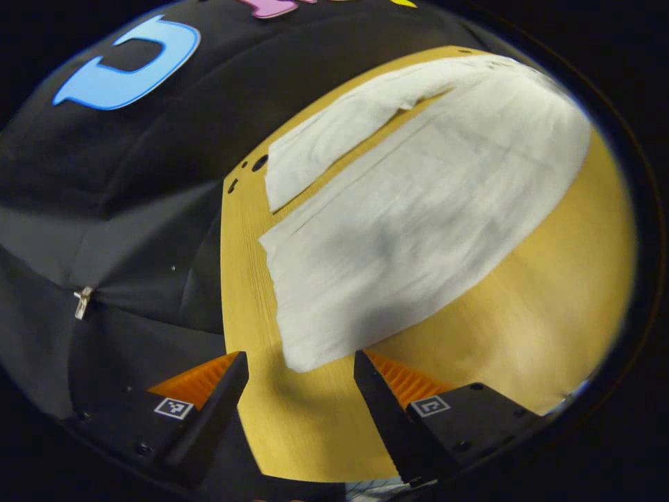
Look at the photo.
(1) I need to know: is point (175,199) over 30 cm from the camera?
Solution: yes
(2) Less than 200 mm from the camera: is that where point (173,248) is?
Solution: no
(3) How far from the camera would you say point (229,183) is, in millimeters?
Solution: Its depth is about 529 mm.
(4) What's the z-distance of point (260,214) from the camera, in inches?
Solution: Looks like 14.5 in.
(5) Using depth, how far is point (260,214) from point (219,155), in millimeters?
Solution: About 298 mm, straight-line.
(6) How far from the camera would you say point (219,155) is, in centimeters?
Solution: The depth is 48.2 cm.
